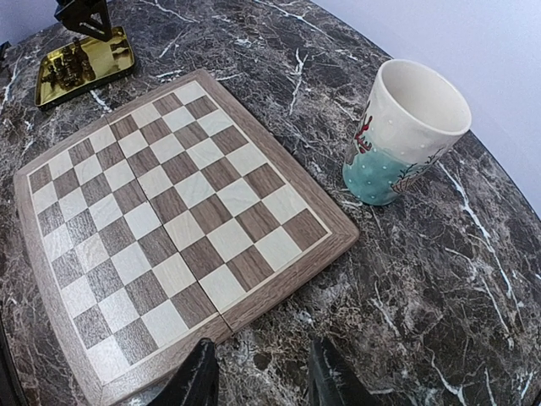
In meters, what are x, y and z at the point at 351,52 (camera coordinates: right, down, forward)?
(0.159, -0.273, 0.457)

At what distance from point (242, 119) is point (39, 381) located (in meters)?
0.35

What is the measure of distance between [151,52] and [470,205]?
0.54 metres

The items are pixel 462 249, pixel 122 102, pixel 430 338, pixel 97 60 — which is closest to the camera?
pixel 430 338

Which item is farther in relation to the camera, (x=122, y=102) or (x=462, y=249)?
(x=122, y=102)

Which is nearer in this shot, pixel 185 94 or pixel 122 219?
pixel 122 219

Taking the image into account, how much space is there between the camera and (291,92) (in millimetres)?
385

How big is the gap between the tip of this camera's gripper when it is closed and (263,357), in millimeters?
158

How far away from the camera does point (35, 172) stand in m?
0.27

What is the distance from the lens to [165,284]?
0.745 feet

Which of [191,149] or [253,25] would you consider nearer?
[191,149]

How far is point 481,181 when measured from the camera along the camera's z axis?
1.129 ft

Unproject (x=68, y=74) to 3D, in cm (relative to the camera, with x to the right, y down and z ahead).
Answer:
(-31.5, -20.9, 36.5)

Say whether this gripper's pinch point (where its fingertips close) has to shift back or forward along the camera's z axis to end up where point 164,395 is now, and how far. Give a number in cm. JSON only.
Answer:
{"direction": "back", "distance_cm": 3.5}

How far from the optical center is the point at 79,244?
0.772 ft

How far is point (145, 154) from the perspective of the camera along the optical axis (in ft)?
0.94

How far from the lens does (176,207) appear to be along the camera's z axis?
260 mm

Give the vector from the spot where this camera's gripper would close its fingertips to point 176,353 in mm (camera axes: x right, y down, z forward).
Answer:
(-69, 66, 108)

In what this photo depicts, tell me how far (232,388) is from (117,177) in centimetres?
22.9

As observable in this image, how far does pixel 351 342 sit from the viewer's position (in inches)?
9.39

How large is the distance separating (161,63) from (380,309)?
0.45m

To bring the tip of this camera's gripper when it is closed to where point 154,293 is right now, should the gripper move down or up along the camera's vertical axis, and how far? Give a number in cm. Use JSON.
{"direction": "down", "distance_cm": 2.2}

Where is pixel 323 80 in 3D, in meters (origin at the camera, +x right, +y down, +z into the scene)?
(0.091, -0.185, 0.405)

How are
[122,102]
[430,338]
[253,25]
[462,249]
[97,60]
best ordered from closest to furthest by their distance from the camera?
1. [430,338]
2. [462,249]
3. [122,102]
4. [97,60]
5. [253,25]

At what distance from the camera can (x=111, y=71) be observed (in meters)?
0.39

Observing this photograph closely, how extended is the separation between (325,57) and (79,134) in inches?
15.45

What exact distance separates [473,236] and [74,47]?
2.202 ft
